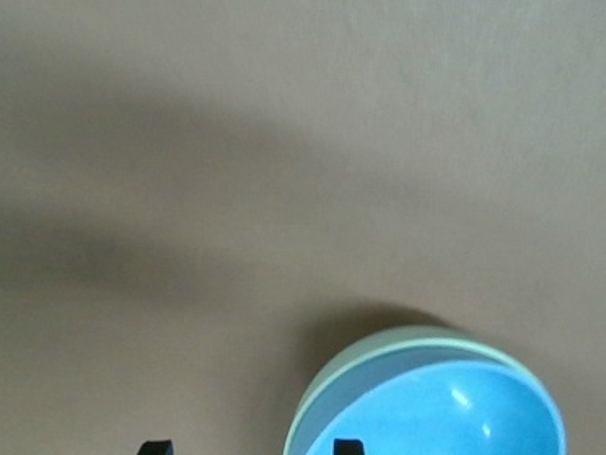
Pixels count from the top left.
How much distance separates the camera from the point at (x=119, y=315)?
Approx. 0.321 m.
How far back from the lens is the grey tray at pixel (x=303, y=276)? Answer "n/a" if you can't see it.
n/a
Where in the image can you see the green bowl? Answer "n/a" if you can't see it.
(x=339, y=385)
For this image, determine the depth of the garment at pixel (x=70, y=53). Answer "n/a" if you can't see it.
n/a
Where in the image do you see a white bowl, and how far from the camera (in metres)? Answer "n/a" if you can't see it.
n/a
